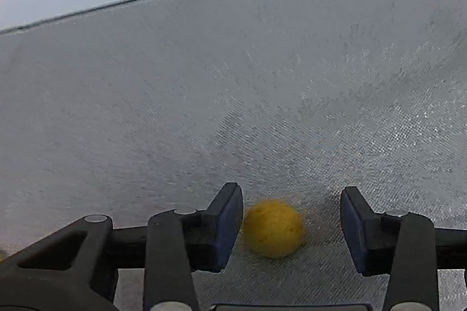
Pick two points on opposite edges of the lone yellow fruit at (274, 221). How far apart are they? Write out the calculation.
Real span ≈ 2.7 cm
Endpoints: (270, 259), (277, 198)
Apparent span = √((277 − 270)² + (259 − 198)²) = 61 px
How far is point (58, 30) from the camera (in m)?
0.300
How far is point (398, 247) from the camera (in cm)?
8.2
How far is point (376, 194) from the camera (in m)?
0.183
